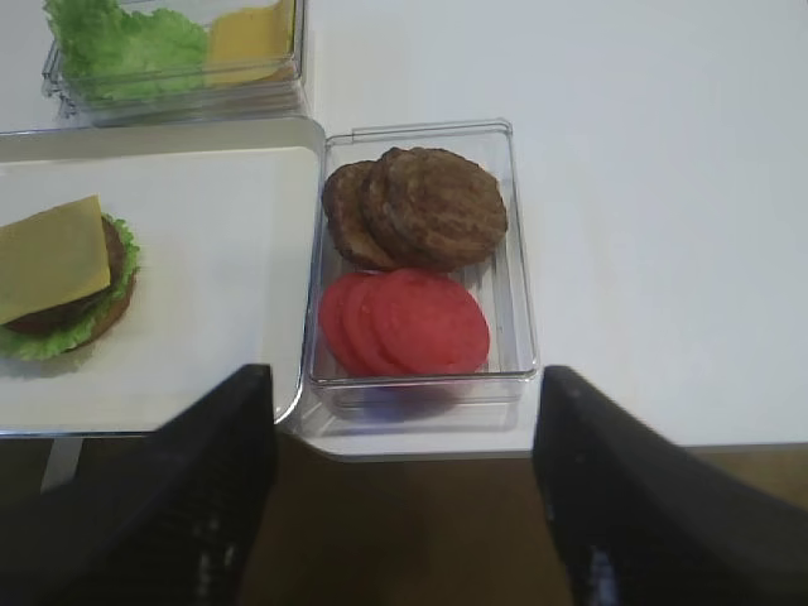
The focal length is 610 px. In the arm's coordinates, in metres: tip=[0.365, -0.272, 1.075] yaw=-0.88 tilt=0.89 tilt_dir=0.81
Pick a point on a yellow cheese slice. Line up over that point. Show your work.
Yellow cheese slice: pixel (54, 261)
Where the gripper would land: (469, 551)
Offset right in the image: about -0.263 m
Offset up in the image: about 0.173 m
Image right, in the arm's axes = (cos(yaw), sin(yaw)) = (cos(-0.88), sin(-0.88)) = (0.637, -0.771)
Image up, in the arm's axes = (-sin(yaw), cos(yaw)) = (0.771, 0.637)
Move = offset right * image right + offset up * image up = -0.263 * (0.637, -0.771) + 0.173 * (0.771, 0.637) = (-0.034, 0.313) m
New position = tip + move = (0.365, -0.272) + (-0.034, 0.313) = (0.331, 0.041) m
Distance to move = sqrt((-0.034)^2 + 0.313^2) = 0.315 m
Lined up before the move (within 0.02 m)? 0.315 >= 0.02, so no
